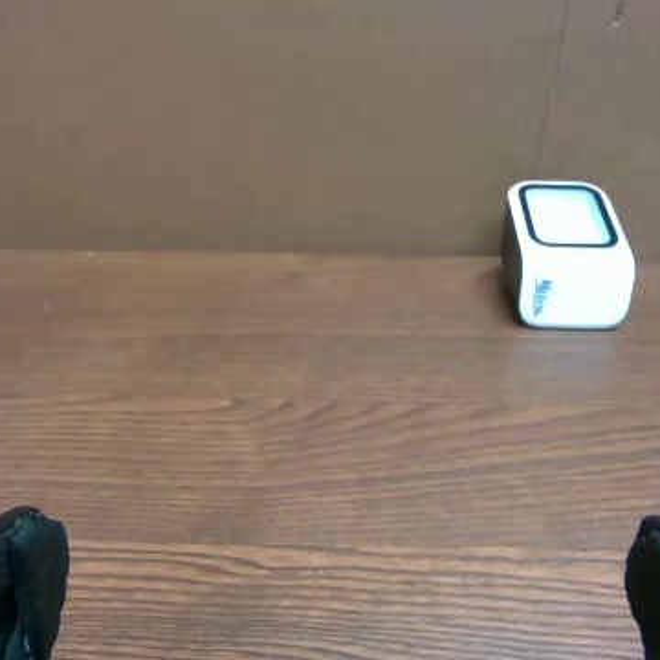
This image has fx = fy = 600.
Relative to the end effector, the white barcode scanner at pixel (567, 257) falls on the right.
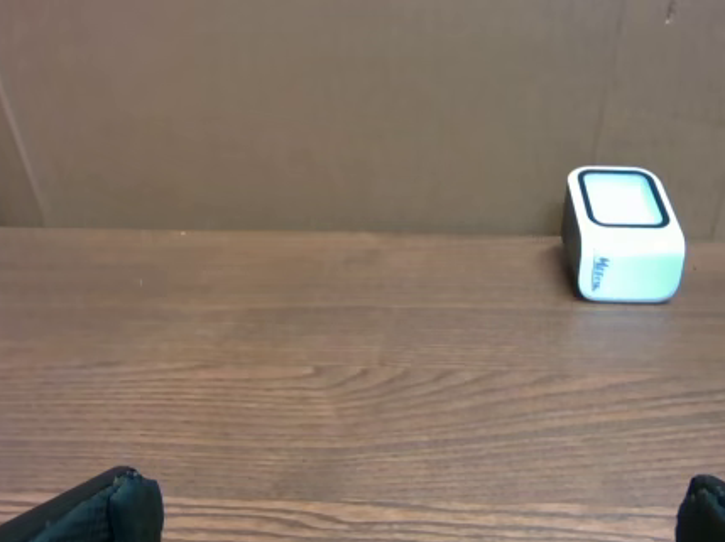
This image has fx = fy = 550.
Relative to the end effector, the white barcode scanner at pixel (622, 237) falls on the right.
